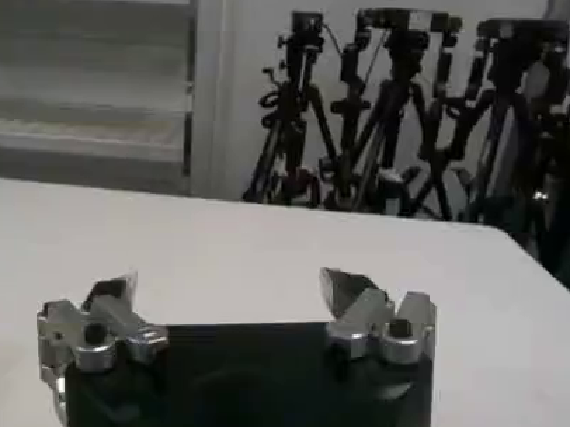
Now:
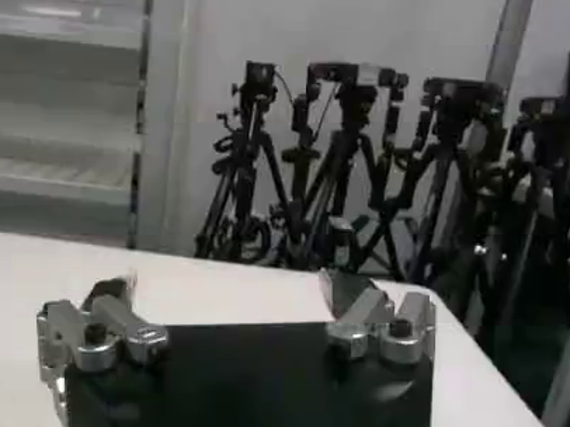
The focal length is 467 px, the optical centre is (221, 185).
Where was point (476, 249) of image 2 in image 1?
[536, 195]
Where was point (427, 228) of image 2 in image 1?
[483, 175]
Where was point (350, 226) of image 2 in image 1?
[400, 178]
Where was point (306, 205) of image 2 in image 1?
[355, 158]
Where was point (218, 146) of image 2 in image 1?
[264, 102]
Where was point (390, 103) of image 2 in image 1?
[443, 49]
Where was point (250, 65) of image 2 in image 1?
[296, 15]
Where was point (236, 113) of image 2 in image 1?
[282, 66]
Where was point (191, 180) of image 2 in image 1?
[239, 132]
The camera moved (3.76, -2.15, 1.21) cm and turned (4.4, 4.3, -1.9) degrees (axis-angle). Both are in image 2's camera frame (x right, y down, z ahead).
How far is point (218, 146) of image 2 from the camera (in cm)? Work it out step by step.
Match in image 1: (264, 102)
Lens distortion: small
Without the rotation = (264, 102) rotated by (-4.4, -4.3, 1.9) degrees = (231, 140)
Disparity in x = 231 - 218 = 13 px
Pixels from centre = 231 - 221 = 10 px
Depth = (focal length × move right - pixels from centre × move ahead) / disparity = (467 × 3.76 - 10 × 1.21) / 13 = (1755.92 - 12.1) / 13 = 1743.82 / 13 = 134.1 cm
